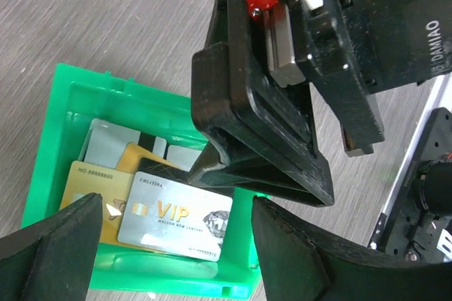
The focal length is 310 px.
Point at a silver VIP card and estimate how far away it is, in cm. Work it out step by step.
Pixel: (175, 216)
Endpoints: (127, 205), (225, 230)
Size in pixels = sqrt((225 - 127)^2 + (230 - 205)^2) = 101 px
True size: about 8.3 cm
Depth = focal length * true size / size in pixels = 310 * 8.3 / 101 = 25.5 cm
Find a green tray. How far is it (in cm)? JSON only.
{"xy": [91, 96], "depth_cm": 18.7}
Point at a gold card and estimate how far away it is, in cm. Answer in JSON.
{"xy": [91, 179], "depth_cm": 22.4}
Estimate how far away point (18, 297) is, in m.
0.073
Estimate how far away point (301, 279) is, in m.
0.088
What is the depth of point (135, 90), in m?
0.185
